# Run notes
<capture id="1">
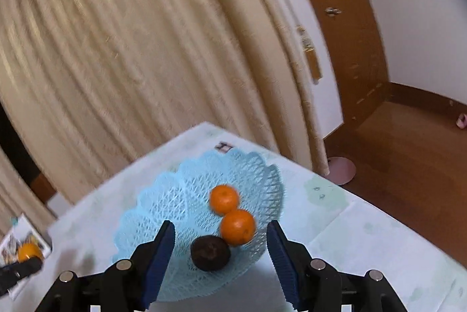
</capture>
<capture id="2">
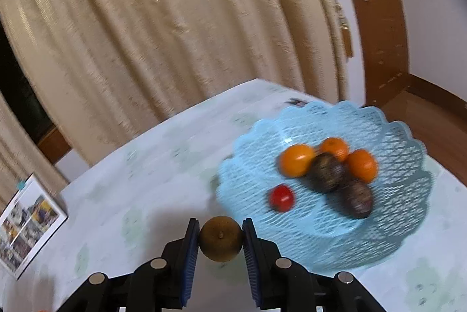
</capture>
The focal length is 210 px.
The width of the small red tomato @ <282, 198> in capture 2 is 28 mm.
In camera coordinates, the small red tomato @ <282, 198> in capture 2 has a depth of 204 mm.
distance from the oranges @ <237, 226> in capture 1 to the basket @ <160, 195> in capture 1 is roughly 153 mm
